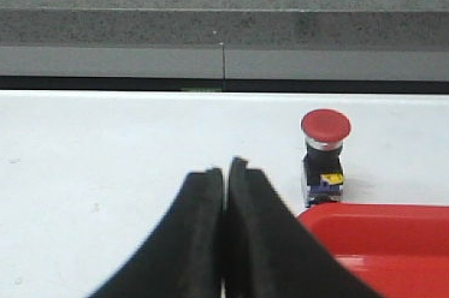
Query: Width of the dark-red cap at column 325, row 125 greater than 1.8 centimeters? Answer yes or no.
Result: yes
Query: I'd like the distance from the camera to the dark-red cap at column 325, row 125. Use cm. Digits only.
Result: 45.4
